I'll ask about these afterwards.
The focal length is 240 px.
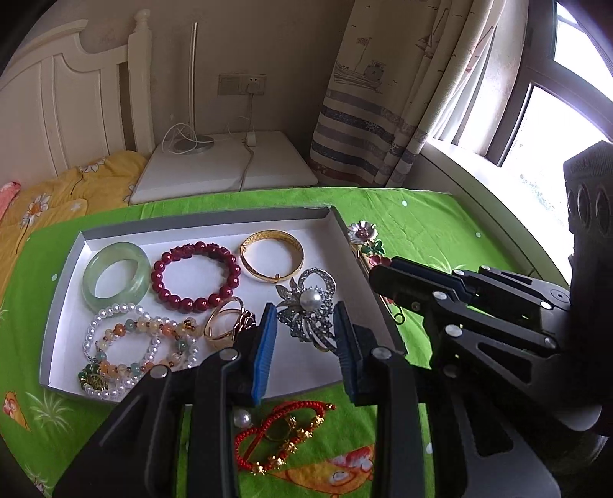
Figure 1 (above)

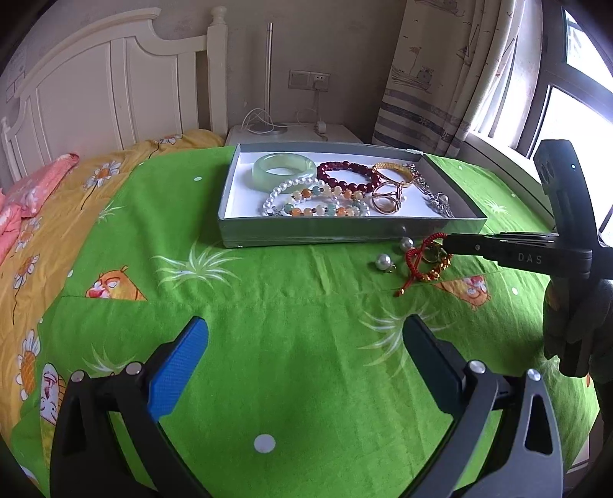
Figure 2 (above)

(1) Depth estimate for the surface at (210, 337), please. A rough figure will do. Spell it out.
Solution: fourteen centimetres
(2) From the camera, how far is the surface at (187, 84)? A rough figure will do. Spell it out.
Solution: sixty-nine centimetres
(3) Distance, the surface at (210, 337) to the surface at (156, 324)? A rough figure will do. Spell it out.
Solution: five centimetres
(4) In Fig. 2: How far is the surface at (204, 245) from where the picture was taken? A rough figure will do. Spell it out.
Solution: twenty centimetres
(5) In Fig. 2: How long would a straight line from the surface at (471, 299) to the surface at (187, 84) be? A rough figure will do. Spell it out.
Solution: one hundred nine centimetres
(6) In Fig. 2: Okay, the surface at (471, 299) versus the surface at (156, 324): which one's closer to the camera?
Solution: the surface at (156, 324)
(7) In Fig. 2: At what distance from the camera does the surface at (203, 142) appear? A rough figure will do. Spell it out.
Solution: seventy-five centimetres
